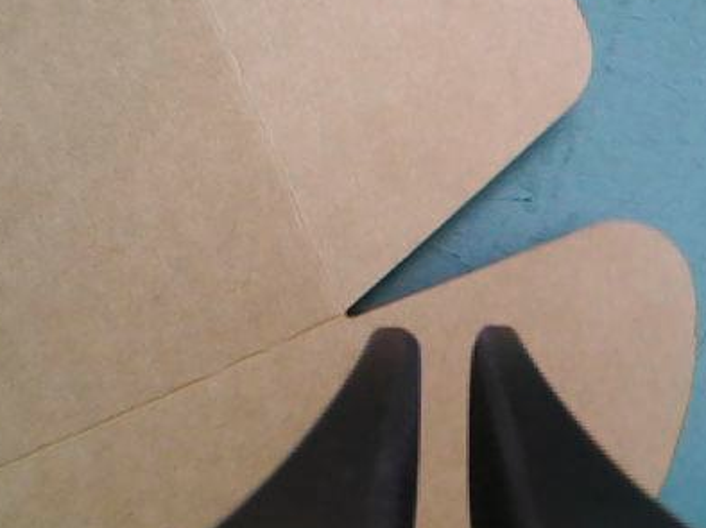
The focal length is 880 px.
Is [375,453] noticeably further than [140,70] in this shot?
No

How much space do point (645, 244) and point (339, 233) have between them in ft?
0.307

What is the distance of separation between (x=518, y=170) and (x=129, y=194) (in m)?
0.116

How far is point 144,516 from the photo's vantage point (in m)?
0.255

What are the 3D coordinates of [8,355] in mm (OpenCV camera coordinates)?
(-92, 24, 254)

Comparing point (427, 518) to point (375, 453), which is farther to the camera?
point (427, 518)

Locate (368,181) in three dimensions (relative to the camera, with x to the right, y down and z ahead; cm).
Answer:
(0.4, -2.4, 25.8)

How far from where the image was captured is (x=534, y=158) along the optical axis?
0.272 metres

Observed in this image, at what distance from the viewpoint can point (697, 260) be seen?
267 millimetres

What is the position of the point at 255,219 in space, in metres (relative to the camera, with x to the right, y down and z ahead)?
(-0.028, -0.013, 0.259)

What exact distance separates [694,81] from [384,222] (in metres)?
0.110

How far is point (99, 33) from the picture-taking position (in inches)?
10.20

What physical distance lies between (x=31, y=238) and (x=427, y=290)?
0.363 feet

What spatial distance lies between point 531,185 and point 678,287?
0.054 metres

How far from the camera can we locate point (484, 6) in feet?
0.846

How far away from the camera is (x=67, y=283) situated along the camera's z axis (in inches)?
10.10

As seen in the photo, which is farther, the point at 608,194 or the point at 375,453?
the point at 608,194

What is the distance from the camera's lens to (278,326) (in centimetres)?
25.7

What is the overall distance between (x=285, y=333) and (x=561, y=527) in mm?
186

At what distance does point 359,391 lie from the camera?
10.1 cm

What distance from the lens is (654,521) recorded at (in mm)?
76
